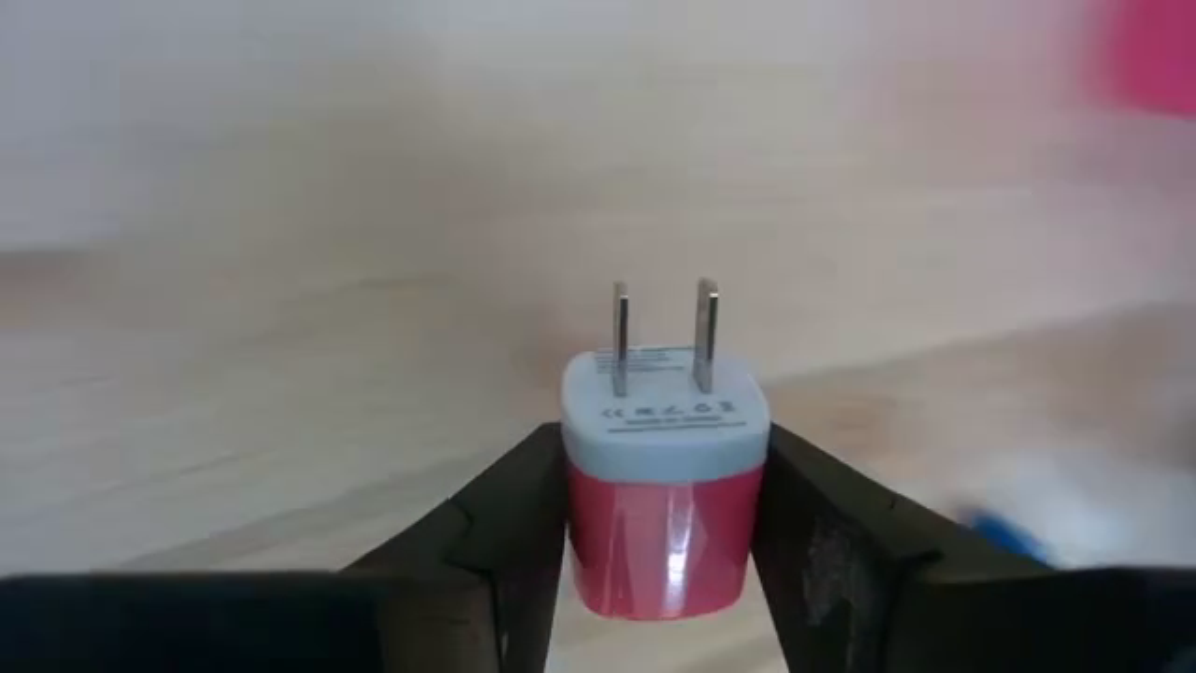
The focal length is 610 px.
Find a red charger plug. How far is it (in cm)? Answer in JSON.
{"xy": [666, 423], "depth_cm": 8.3}
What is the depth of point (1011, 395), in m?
0.20
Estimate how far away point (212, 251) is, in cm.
9.2
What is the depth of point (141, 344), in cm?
9.3
